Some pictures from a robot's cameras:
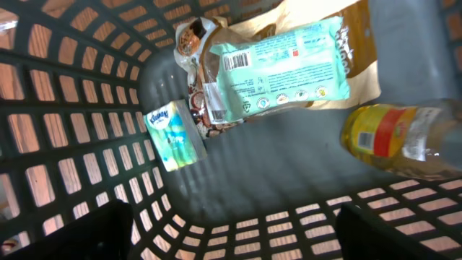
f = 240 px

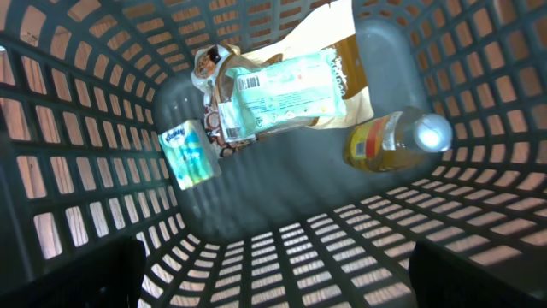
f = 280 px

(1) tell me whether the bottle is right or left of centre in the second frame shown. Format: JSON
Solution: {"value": "right"}
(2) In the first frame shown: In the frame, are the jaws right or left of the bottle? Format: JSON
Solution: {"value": "left"}
